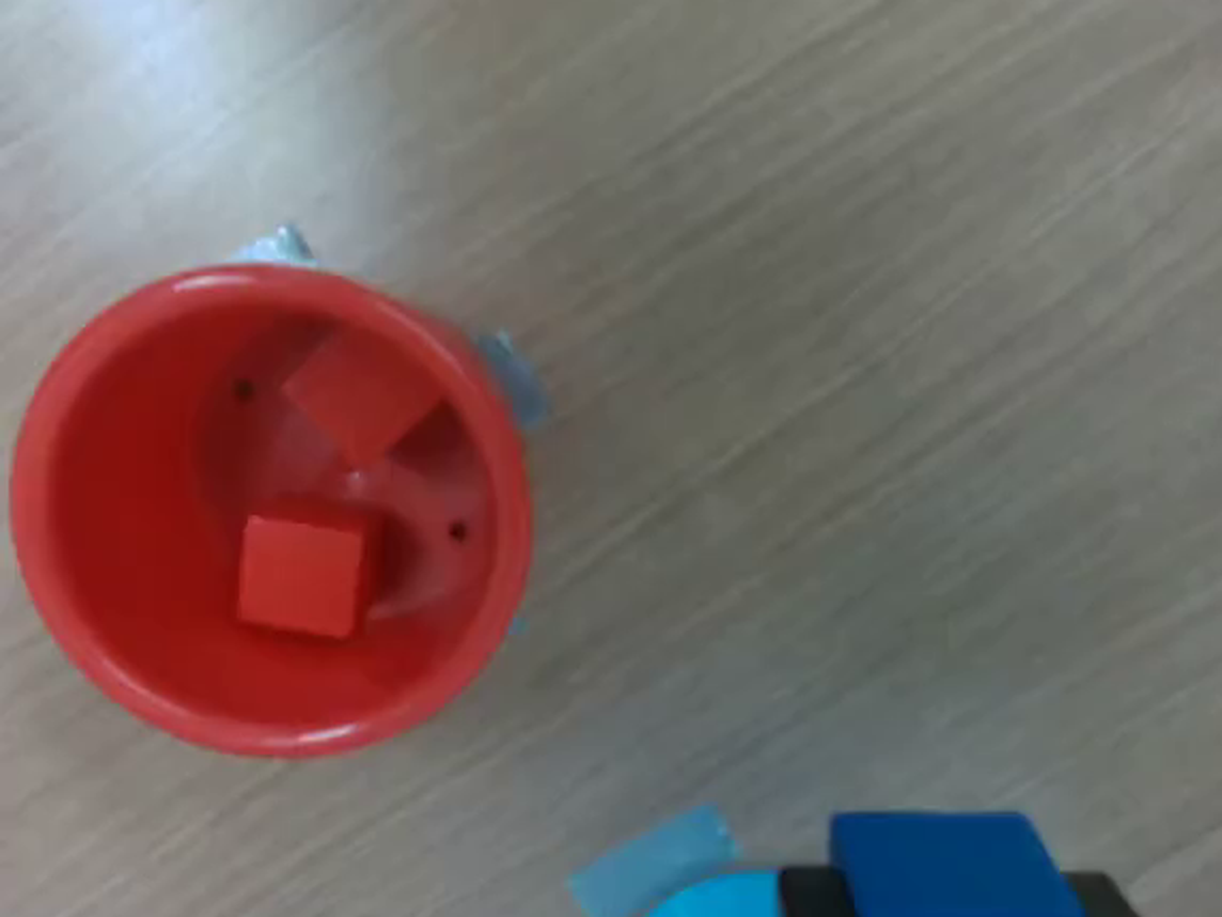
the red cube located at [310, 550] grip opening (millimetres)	29
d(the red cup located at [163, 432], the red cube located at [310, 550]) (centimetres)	4.2
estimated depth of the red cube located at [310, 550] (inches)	11.3
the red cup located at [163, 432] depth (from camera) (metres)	0.289
